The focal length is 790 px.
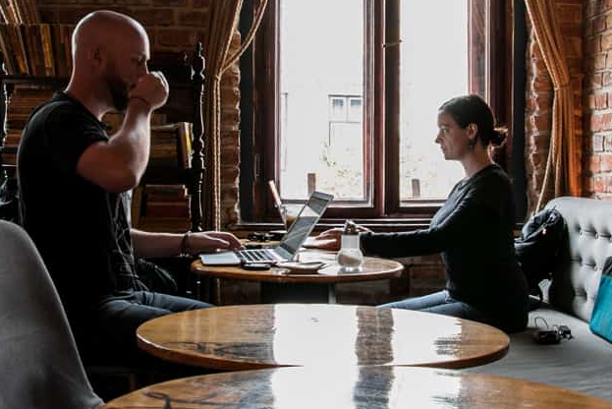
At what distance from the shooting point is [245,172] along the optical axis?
4118mm

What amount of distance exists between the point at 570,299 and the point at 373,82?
1.55m

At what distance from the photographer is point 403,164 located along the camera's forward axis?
4.21 metres

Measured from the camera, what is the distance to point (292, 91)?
4133mm

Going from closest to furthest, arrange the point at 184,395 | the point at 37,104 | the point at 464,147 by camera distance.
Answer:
the point at 184,395 < the point at 464,147 < the point at 37,104

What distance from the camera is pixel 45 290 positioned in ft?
5.44

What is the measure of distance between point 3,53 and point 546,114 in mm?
2663

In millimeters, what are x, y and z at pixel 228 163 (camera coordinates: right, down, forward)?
(-386, -206, 4016)

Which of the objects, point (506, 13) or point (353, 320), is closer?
point (353, 320)

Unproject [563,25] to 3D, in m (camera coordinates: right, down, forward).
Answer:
(1.34, -0.93, 4.01)

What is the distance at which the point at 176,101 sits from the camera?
3.92 m

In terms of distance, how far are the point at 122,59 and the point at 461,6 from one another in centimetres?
234

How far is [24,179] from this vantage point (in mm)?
2170

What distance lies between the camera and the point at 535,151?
4117 millimetres

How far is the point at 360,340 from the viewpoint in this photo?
1596 millimetres

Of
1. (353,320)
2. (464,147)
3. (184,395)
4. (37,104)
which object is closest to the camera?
(184,395)

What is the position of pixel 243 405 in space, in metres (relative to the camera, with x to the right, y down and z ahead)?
(-0.09, 0.28, 1.12)

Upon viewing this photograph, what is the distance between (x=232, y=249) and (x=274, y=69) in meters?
1.47

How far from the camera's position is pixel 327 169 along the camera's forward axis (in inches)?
165

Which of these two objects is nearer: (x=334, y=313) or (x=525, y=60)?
(x=334, y=313)

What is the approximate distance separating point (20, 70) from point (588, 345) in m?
2.66

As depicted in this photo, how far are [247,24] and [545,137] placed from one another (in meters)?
1.67

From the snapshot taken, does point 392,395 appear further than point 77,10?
No
